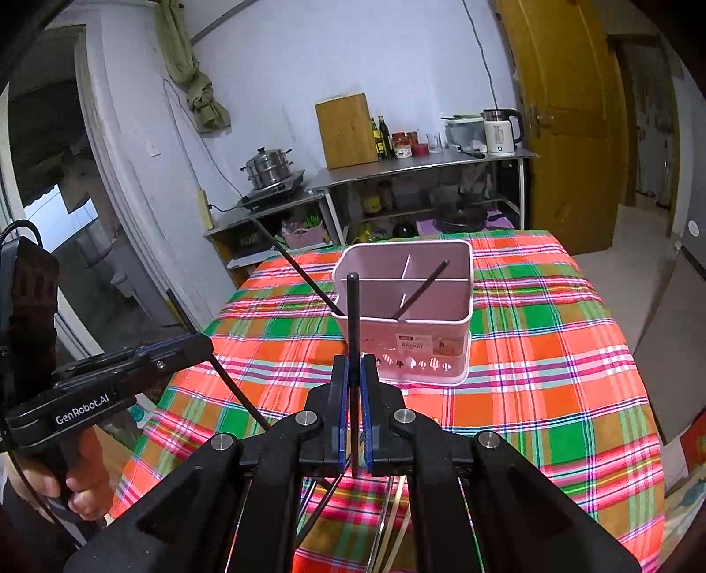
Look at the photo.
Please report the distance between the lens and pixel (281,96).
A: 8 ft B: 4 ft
B: 4 ft
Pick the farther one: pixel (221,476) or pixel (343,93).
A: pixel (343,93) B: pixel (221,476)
A: pixel (343,93)
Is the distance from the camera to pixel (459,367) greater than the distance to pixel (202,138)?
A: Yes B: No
B: No
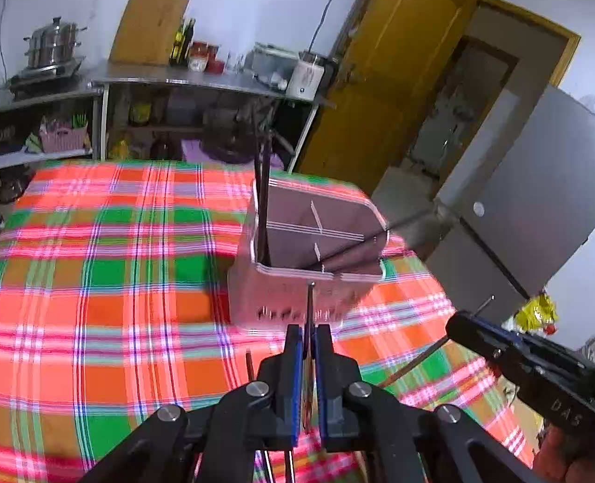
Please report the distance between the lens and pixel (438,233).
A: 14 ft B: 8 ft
B: 8 ft
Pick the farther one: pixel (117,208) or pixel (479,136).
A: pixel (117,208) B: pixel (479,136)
B: pixel (479,136)
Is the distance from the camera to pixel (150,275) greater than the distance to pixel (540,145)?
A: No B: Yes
A: No
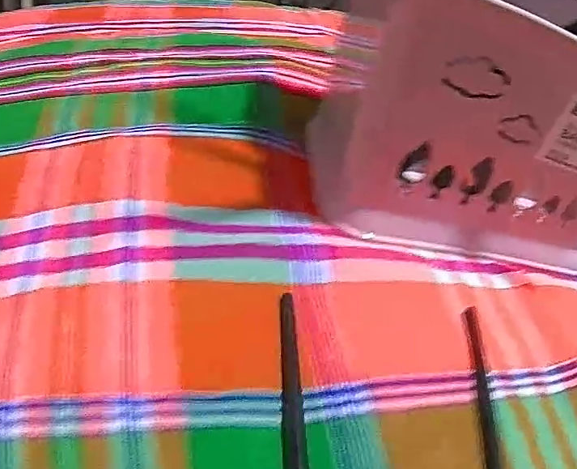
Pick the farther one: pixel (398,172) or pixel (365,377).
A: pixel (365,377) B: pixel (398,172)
B: pixel (398,172)
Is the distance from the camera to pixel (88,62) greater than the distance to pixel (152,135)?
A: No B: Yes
B: Yes
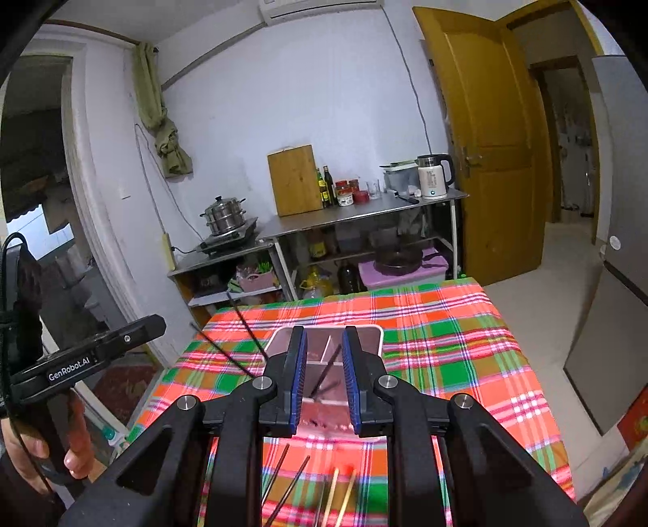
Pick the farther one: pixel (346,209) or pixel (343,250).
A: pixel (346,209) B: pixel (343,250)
B: pixel (343,250)
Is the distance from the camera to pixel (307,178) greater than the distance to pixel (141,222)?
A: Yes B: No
A: Yes
